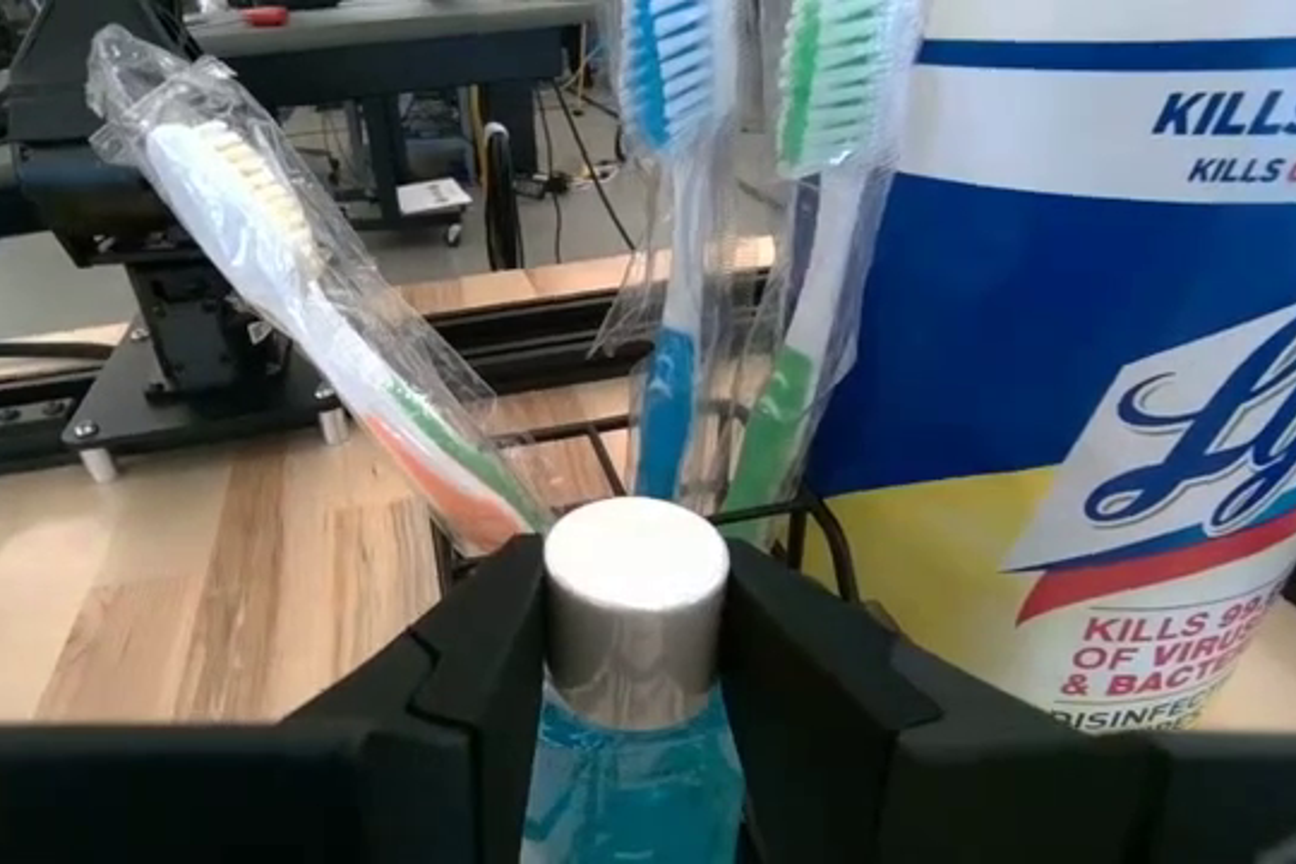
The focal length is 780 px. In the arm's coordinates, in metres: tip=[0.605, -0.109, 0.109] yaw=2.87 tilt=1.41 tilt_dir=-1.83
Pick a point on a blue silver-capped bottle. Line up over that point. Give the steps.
Blue silver-capped bottle: pixel (632, 630)
Spot straight below the gripper: (627, 566)
Offset right in the picture ≈ -0.001 m
Offset up in the picture ≈ -0.020 m
Picture right, in the arm's axes = (cos(yaw), sin(yaw)) = (cos(2.87), sin(2.87)) = (-0.963, 0.268)
Picture up, in the arm's axes = (-sin(yaw), cos(yaw)) = (-0.268, -0.963)
Move = offset right × picture right + offset up × picture up = -0.001 × (-0.963, 0.268) + (-0.020) × (-0.268, -0.963) = (0.006, 0.019) m
Goal = tip + move = (0.605, -0.109) + (0.006, 0.019) = (0.611, -0.090) m
Distance to move = √(0.006² + 0.019²) = 0.01992 m
Lined up to begin with (within 0.02 m)? 0.01992 < 0.02, so yes
